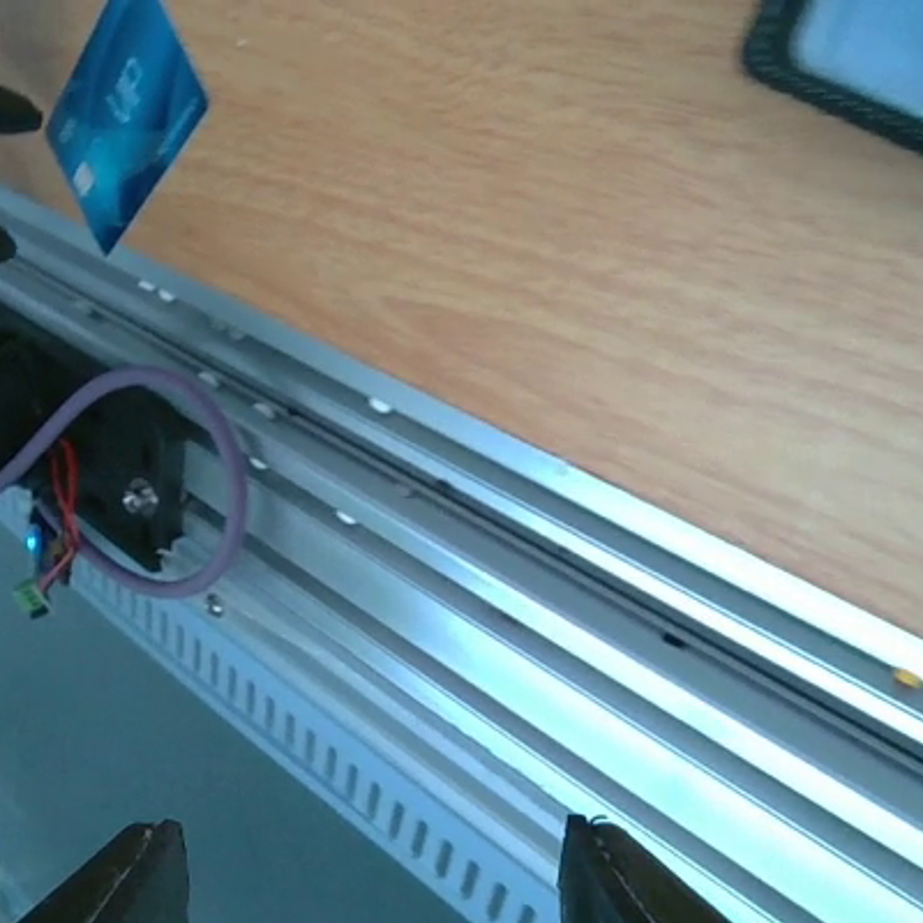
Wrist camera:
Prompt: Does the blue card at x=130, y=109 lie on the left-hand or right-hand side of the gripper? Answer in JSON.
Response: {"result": "left"}

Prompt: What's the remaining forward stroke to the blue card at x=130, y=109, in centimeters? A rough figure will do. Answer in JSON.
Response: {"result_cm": 26}

